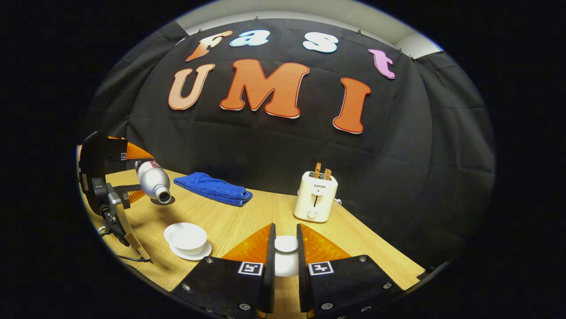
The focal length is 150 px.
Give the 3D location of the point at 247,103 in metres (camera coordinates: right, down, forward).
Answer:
(-0.163, -0.300, 0.567)

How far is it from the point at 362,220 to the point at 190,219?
793 millimetres

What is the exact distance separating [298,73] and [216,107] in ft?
1.377

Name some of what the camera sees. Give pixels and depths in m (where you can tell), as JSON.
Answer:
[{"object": "folded blue cloth", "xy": [212, 188], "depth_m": 0.516}, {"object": "wooden table", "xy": [247, 217], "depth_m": 0.421}, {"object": "cream toaster", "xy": [315, 201], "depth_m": 0.420}, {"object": "bottle", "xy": [154, 182]}, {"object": "white lid", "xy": [285, 261]}, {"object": "white teacup", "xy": [185, 235], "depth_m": 0.172}]

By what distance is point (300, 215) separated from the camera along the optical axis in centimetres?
44.9

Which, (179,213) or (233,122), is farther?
(233,122)

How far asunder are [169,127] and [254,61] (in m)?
0.609

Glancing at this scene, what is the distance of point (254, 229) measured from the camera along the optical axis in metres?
0.354

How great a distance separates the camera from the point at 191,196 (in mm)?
456

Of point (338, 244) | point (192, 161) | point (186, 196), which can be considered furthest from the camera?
point (192, 161)

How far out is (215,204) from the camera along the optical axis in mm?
462

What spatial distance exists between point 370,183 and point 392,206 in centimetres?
24.1

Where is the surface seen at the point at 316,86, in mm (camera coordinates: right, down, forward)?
(142, -376, 524)

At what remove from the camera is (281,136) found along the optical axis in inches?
23.55

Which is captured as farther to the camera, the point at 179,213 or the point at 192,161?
the point at 192,161

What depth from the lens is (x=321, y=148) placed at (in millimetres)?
599

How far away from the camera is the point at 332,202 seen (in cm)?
41.4

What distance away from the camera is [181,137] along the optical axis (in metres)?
0.600
